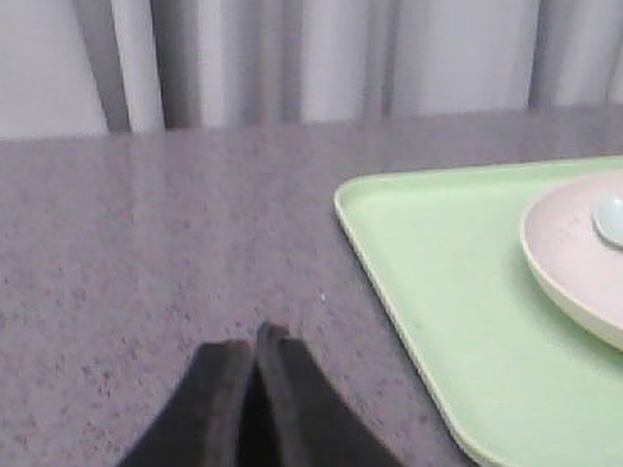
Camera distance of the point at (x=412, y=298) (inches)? 17.3 inches
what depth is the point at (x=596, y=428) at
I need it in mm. 357 millimeters
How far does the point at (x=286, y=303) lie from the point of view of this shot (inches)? 17.2 inches
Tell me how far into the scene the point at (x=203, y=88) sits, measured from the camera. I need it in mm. 656 millimeters
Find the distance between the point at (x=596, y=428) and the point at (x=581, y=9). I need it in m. 0.425 meters
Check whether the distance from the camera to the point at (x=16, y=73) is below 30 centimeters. no
